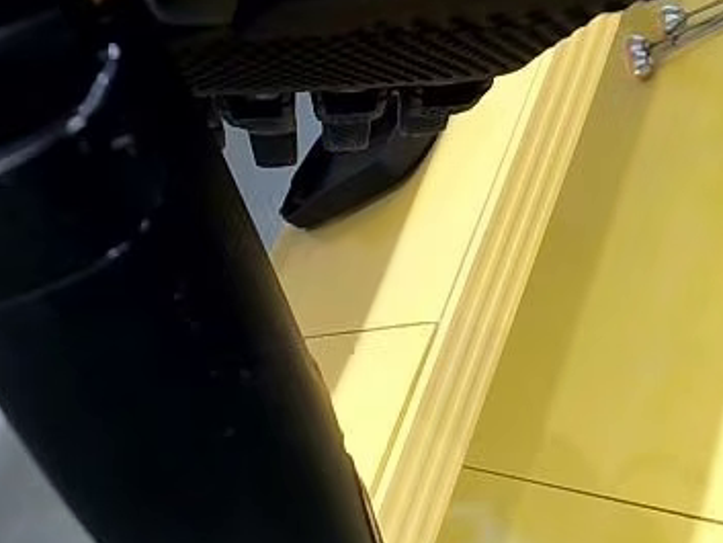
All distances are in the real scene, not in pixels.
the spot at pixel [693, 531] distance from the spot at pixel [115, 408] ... 58cm
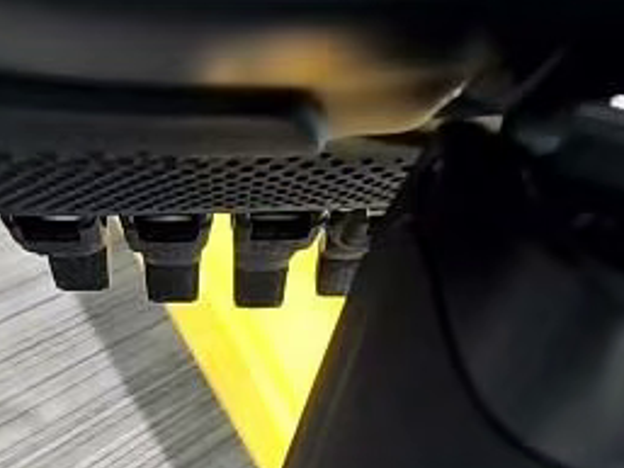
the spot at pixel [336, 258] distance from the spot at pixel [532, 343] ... 9cm
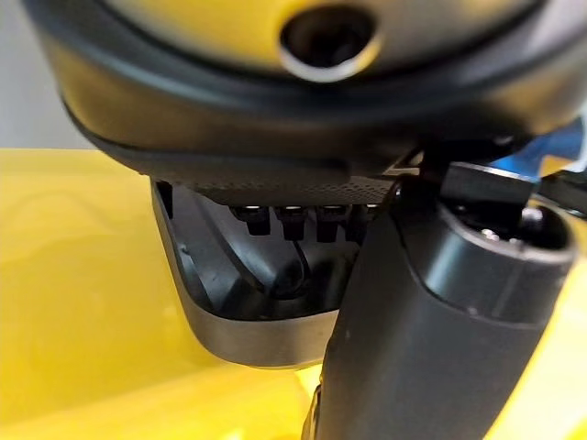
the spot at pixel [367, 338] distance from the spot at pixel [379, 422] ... 2cm
